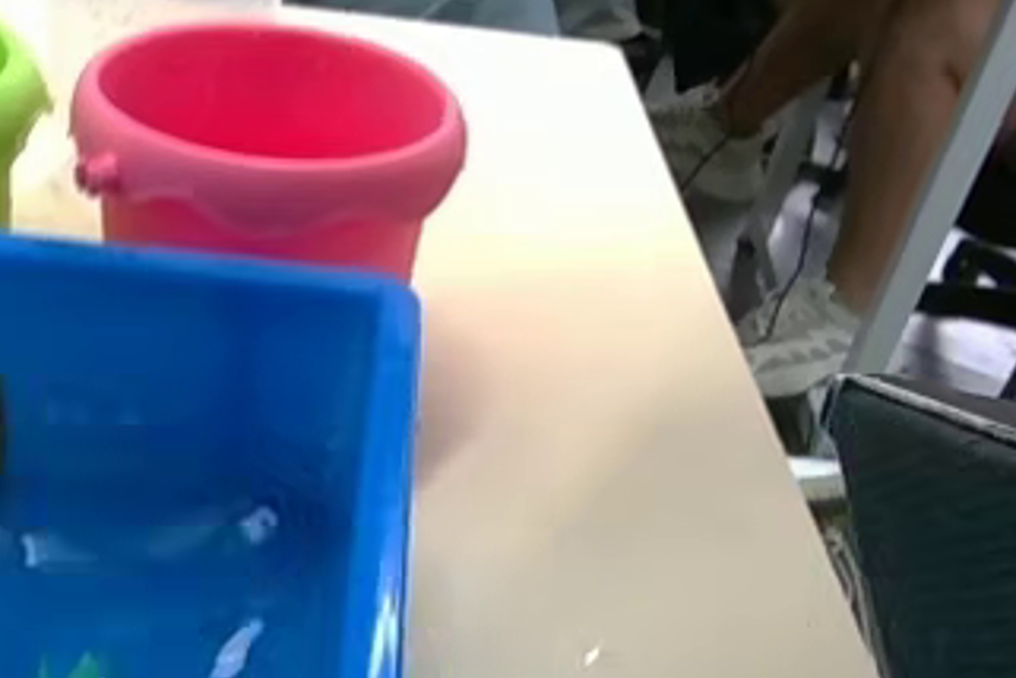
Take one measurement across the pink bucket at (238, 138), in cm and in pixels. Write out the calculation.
Real size ≈ 10.7 cm
Edges: (70, 118), (459, 165)
Size in the image = √((459 - 70)² + (165 - 118)²) = 392 px
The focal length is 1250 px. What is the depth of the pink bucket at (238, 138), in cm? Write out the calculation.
Distance from the camera = focal length · real size / size in the image = 1250 · 10.7 / 392 = 34.1 cm
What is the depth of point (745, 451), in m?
0.399
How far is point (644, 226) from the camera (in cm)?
51.2
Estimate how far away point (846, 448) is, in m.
0.097
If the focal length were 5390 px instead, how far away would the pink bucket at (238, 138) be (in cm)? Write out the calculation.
Distance from the camera = focal length · real size / size in the image = 5390 · 10.7 / 392 = 147.1 cm
